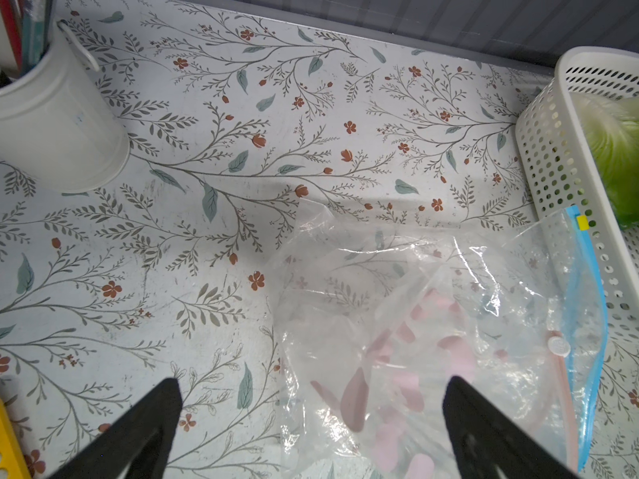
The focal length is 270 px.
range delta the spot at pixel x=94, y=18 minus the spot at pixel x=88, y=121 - 9.1 centimeters
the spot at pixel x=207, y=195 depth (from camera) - 27.6 centimeters
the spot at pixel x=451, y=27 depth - 42.6 centimeters
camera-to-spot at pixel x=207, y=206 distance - 27.3 centimeters
